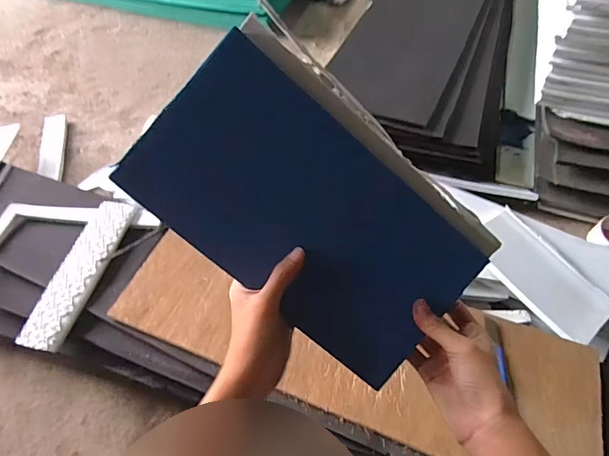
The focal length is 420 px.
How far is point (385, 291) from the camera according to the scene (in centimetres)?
36.4

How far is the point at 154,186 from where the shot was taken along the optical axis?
321 mm

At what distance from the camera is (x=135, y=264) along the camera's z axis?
27.90 inches

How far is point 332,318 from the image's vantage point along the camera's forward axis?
0.353m

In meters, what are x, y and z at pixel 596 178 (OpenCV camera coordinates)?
(0.580, -0.099, 0.827)

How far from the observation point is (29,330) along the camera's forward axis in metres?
0.638

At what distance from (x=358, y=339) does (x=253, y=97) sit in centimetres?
21.8

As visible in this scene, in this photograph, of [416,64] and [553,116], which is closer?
[553,116]

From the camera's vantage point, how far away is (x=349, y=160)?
0.341 meters

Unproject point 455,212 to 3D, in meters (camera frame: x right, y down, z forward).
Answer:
(0.131, -0.013, 0.361)

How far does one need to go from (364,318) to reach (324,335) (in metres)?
0.038

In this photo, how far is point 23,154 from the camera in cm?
102.6

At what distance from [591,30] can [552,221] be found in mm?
364

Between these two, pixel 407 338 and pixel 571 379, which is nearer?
pixel 407 338

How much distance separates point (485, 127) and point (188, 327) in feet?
2.472

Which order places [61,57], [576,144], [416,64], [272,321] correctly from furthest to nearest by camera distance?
[61,57] → [416,64] → [576,144] → [272,321]

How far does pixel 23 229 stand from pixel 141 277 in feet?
0.969

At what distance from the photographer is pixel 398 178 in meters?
0.350

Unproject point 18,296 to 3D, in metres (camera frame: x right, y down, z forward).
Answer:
(-0.514, 0.122, 0.747)

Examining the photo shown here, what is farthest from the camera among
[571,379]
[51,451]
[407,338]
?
[51,451]

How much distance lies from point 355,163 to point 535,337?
1.485 feet

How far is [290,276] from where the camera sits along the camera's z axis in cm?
33.2

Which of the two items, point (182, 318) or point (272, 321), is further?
point (182, 318)
